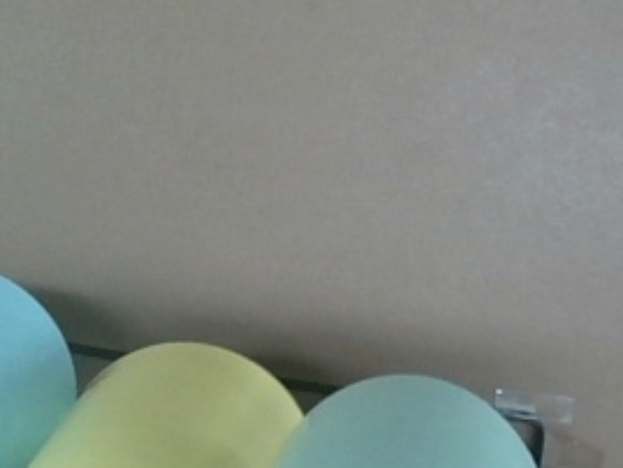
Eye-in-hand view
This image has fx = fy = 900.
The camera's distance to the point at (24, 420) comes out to 0.253m.
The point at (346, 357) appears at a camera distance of 0.348m.
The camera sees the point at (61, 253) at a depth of 0.364m.
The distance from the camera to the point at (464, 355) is 0.340m.
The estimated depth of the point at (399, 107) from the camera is 0.344m.
